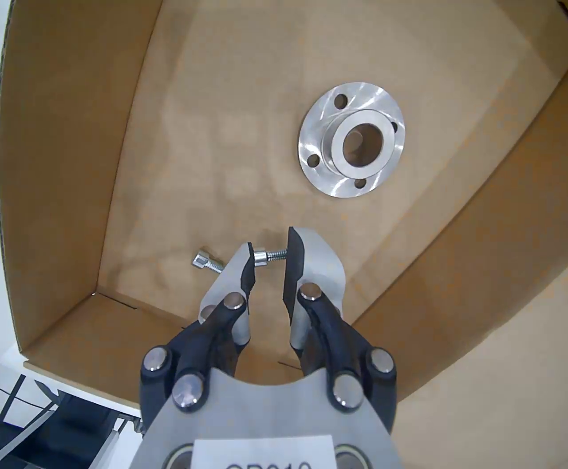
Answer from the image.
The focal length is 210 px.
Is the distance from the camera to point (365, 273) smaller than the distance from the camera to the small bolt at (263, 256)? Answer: no
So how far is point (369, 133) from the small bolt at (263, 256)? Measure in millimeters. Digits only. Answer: 88
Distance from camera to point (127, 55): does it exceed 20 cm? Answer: no
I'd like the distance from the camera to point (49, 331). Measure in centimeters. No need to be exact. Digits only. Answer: 13
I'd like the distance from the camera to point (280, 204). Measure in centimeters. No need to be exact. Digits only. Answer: 13
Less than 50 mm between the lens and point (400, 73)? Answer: no
